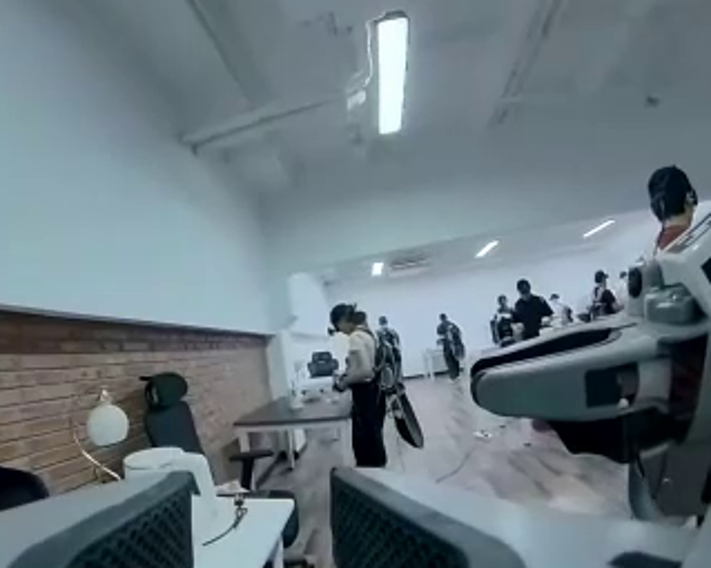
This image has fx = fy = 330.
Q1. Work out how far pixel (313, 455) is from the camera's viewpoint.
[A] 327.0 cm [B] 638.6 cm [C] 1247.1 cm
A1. A

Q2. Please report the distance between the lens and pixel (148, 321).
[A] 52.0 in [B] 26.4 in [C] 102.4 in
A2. A

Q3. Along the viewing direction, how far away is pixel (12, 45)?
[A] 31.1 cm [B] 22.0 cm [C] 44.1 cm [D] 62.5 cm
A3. D

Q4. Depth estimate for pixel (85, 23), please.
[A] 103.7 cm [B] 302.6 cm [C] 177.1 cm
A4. A

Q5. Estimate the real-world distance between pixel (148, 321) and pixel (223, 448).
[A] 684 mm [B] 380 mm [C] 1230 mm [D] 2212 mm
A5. C

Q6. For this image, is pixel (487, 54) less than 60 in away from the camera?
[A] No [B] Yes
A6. A

